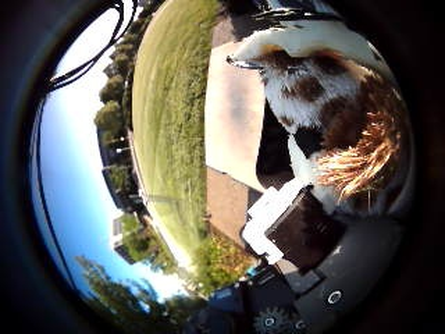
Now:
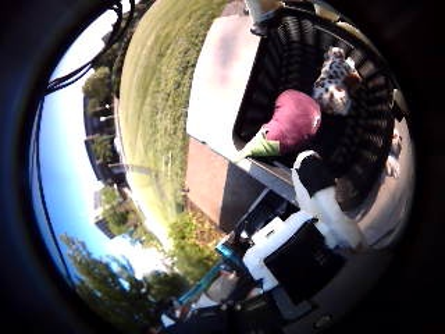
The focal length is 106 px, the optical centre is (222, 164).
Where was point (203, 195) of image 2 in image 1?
[226, 220]
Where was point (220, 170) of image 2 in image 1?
[241, 194]
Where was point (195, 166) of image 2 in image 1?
[215, 191]
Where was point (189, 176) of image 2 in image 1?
[210, 201]
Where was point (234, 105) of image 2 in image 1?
[249, 137]
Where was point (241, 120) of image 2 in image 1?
[261, 159]
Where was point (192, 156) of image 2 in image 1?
[211, 182]
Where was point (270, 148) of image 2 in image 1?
moved
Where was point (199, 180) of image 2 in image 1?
[220, 205]
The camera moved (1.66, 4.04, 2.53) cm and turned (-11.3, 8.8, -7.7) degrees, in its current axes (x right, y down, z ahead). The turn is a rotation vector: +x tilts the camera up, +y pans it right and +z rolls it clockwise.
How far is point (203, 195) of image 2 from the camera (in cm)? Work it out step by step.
Same point in image 1: (226, 220)
Lens distortion: too large to triangulate
Depth by eye ≈ 164.0 cm
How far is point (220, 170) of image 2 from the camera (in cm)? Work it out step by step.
Same point in image 1: (241, 194)
Lens distortion: small
Without the rotation = (241, 194) rotated by (11.3, -8.8, 7.7) degrees = (222, 173)
Disparity in y = 173 − 170 = 3 px, too small to triangulate
Depth by eye ≈ 121.8 cm
